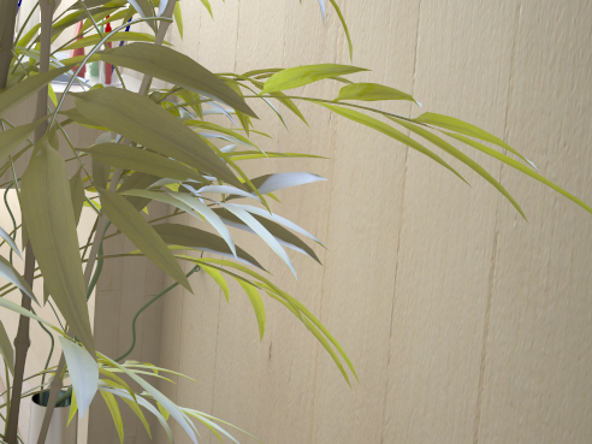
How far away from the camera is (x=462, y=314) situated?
113cm

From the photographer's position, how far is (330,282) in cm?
140

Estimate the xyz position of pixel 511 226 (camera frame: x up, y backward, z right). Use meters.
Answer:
(0.00, -1.04, 0.21)

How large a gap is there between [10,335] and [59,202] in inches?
97.8

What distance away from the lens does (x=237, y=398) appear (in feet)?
5.60

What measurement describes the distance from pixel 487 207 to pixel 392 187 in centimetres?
19

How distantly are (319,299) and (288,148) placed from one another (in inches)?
8.8

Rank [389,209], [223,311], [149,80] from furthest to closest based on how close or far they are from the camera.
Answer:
[223,311] → [389,209] → [149,80]

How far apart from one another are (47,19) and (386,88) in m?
0.23

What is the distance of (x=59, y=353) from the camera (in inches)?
89.5

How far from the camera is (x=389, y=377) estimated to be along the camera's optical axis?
4.17ft

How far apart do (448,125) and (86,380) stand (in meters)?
0.23

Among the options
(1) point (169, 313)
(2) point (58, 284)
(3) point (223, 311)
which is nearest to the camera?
(2) point (58, 284)

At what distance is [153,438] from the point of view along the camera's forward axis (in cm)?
211

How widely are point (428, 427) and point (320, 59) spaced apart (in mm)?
499

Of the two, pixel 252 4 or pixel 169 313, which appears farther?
pixel 169 313

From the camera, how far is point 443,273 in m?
1.16

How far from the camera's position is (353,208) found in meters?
1.34

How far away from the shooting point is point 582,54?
37.1 inches

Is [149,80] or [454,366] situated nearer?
[149,80]

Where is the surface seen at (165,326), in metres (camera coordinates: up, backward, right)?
(-0.20, -2.04, -0.25)

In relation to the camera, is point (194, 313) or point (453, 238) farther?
point (194, 313)

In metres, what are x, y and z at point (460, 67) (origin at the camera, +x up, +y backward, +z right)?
(0.16, -1.11, 0.17)
